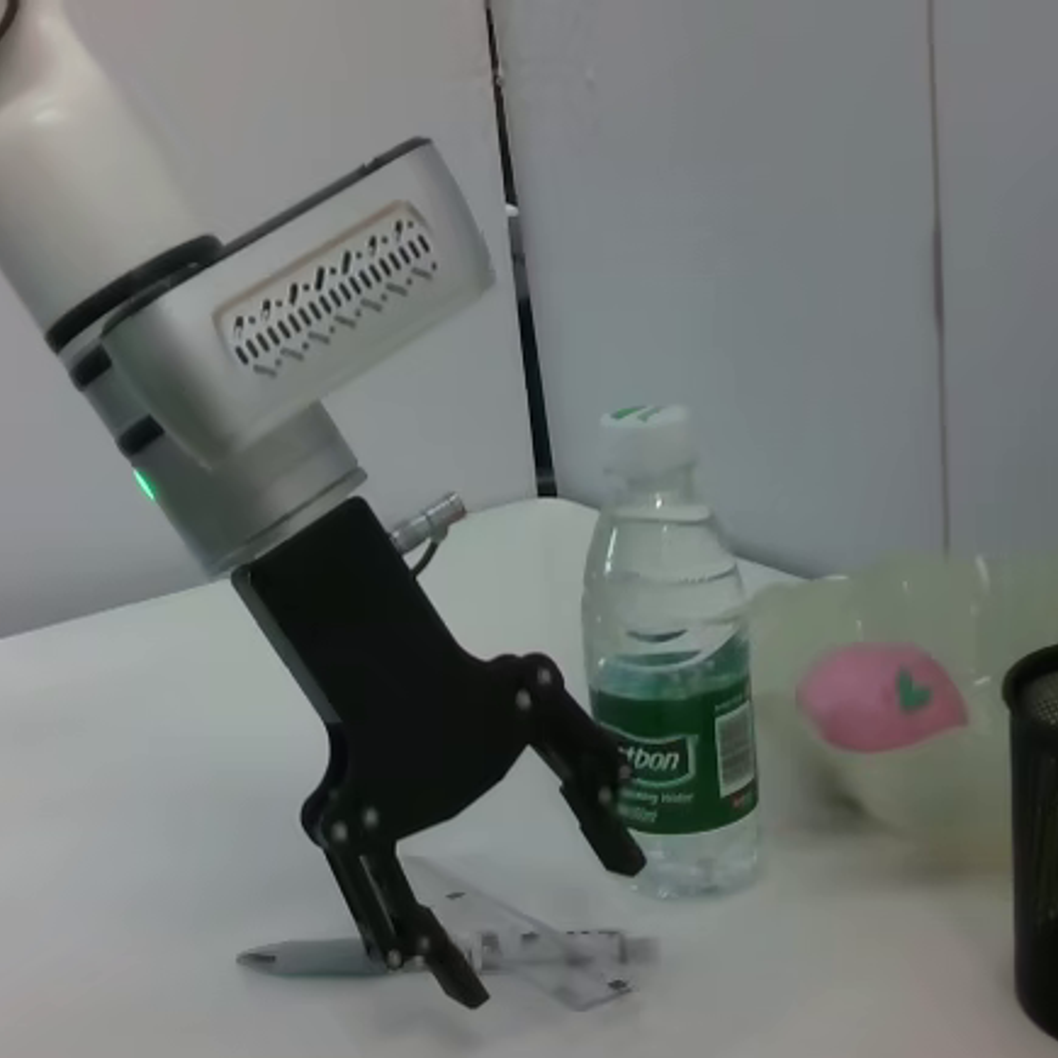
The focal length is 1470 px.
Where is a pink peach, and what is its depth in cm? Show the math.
Pixel: (871, 699)
Edge pixels: (813, 720), (948, 671)
Size in the image = sqrt((948 - 813)^2 + (720 - 671)^2) = 144 px
Real size: about 5.9 cm
Distance = focal length * real size / size in the image = 1470 * 5.9 / 144 = 60.2 cm
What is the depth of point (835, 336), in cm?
79.1
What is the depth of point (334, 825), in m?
0.437
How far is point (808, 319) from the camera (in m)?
0.808
